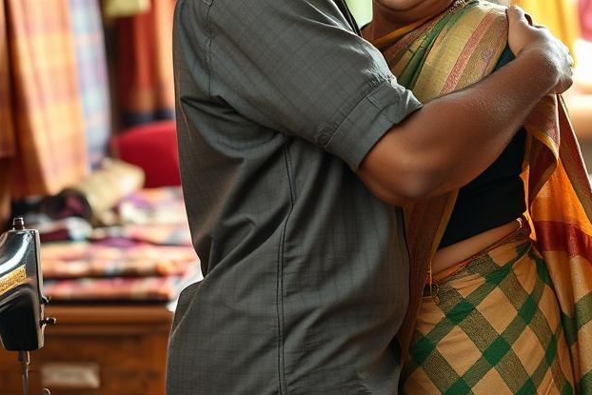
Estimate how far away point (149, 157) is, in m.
3.77
